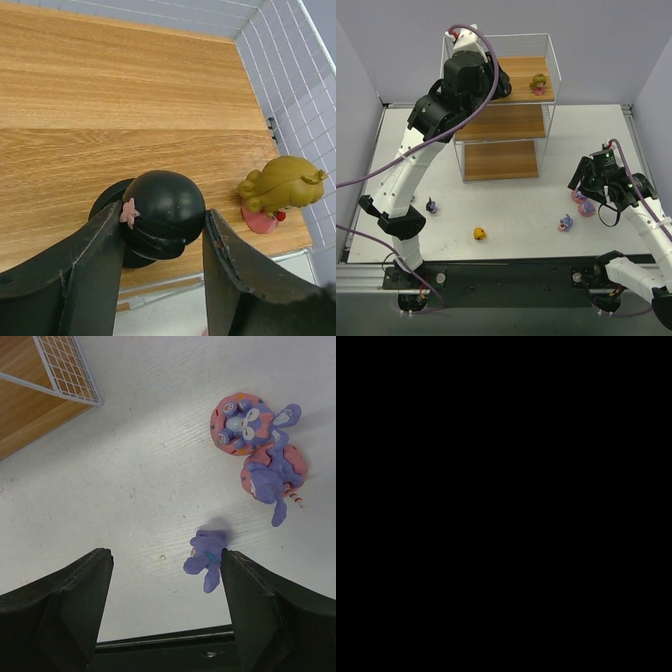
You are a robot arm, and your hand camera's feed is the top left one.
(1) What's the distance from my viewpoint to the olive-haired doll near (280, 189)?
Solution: 20.4 centimeters
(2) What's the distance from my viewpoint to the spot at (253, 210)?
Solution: 21.8 centimeters
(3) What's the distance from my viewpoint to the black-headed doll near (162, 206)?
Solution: 13.1 centimeters
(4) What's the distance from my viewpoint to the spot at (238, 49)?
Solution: 31.8 centimeters
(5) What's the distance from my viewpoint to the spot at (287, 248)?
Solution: 24.2 centimeters
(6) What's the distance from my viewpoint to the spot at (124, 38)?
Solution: 26.4 centimeters
